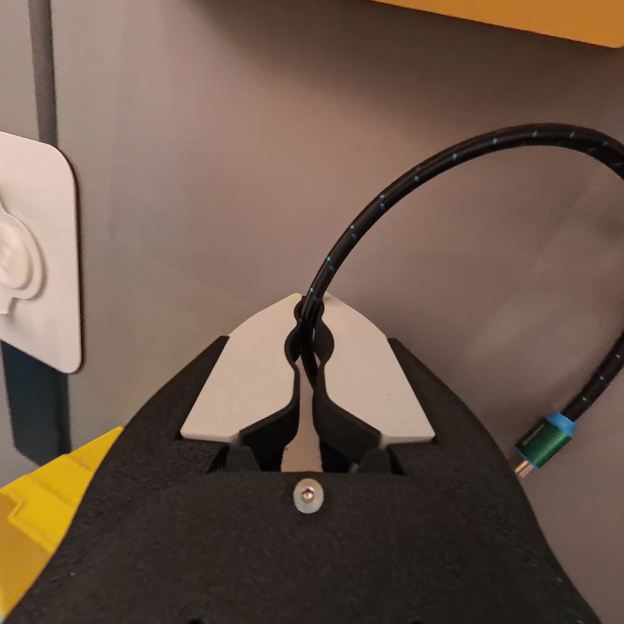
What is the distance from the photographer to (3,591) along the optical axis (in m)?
0.236

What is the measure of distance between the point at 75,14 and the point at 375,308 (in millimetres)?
300

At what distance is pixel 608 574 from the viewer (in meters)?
0.172

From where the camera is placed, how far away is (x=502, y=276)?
0.491 feet

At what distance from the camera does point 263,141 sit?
0.561 ft

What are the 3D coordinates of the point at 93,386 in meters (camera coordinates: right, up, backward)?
(-0.240, -0.082, -0.288)

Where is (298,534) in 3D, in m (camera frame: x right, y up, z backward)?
(-0.002, -0.038, -0.045)

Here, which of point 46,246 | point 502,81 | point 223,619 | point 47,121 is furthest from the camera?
point 46,246

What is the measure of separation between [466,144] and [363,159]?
7.7 cm

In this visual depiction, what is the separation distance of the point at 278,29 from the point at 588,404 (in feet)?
0.904

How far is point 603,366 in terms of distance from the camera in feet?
0.464

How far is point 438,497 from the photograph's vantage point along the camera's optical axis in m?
0.050

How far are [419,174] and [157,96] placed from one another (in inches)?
7.96

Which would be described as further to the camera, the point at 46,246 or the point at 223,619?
the point at 46,246

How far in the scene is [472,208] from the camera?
0.146m

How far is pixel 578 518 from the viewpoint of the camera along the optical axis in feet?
0.556

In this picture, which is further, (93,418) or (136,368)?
(93,418)
